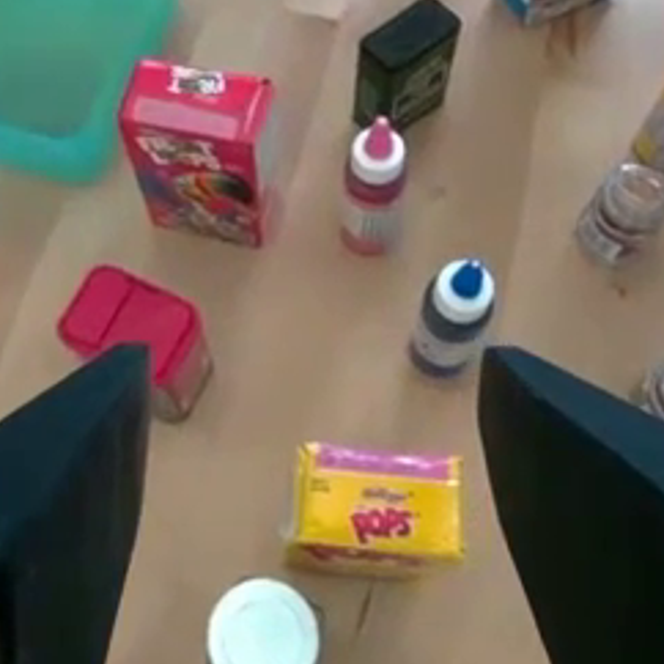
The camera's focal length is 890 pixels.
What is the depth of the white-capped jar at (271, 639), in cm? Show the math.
Real size ≈ 4.5 cm
Endpoints: (207, 639), (319, 639)
Apparent size = 319 − 207 = 112 px
Distance = focal length × real size / apparent size = 890 × 4.5 / 112 = 35.8 cm
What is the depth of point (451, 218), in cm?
55.0
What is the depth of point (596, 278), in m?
0.525
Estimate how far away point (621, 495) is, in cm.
7.4
